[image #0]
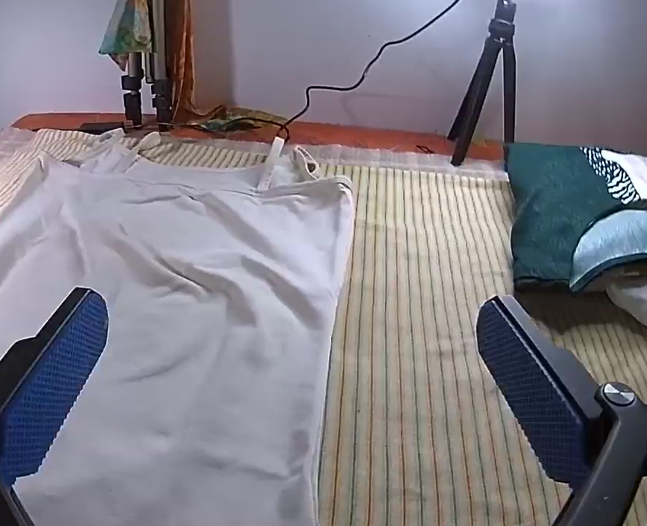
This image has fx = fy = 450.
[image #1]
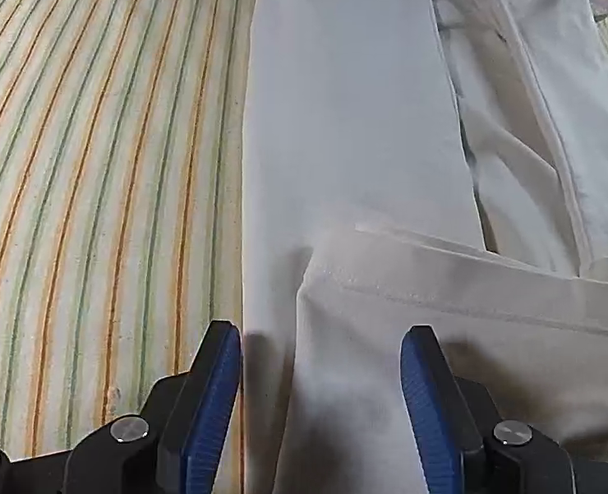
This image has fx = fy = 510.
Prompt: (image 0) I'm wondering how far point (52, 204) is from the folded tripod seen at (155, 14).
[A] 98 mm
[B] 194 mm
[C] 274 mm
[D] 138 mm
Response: [C]

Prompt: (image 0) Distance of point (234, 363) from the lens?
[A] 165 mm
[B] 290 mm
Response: [B]

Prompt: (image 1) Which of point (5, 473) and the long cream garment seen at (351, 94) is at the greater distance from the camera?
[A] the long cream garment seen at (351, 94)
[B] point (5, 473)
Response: [A]

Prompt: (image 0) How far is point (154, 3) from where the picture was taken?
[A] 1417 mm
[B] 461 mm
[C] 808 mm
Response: [B]

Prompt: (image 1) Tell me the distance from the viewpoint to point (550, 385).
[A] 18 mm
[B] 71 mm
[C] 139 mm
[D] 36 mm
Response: [C]

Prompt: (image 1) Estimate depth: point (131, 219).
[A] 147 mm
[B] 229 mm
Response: [A]

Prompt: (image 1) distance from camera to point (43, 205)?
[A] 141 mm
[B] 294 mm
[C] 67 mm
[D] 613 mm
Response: [A]

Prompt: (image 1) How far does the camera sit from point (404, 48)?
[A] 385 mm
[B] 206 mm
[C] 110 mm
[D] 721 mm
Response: [B]

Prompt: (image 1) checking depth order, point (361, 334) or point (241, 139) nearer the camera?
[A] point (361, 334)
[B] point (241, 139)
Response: [A]

